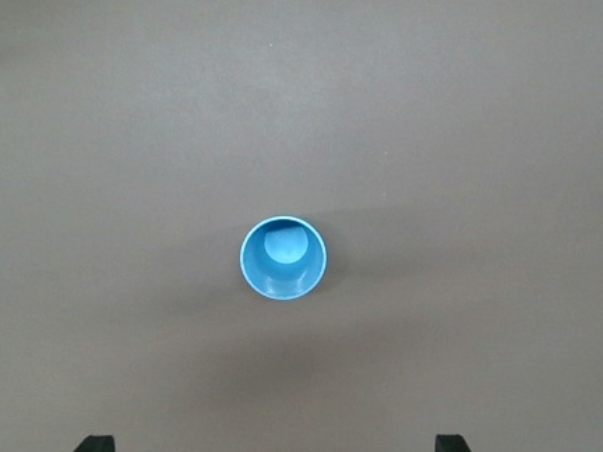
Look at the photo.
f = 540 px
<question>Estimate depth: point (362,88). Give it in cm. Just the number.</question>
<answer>56.8</answer>
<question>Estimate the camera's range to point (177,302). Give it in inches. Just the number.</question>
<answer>23.6</answer>
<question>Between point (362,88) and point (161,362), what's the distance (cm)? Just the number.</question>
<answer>37.3</answer>
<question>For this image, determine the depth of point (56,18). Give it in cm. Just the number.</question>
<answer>55.3</answer>
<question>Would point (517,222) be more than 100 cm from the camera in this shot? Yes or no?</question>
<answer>No</answer>
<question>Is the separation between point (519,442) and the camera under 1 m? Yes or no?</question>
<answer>Yes</answer>
